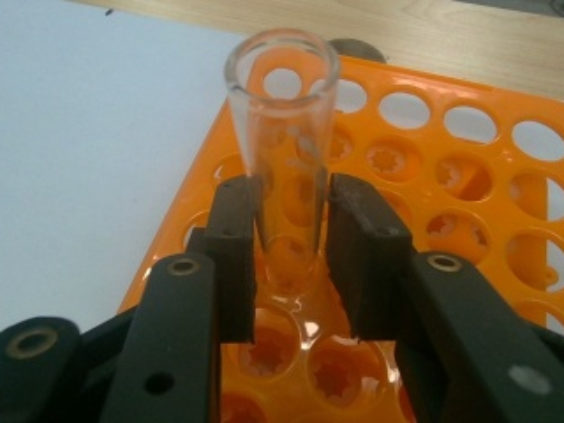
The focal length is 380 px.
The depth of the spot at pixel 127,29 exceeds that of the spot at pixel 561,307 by 12.8 centimeters.
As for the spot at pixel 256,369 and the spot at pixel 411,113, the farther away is the spot at pixel 411,113.
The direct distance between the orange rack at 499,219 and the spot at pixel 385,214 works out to 5.6 centimeters.
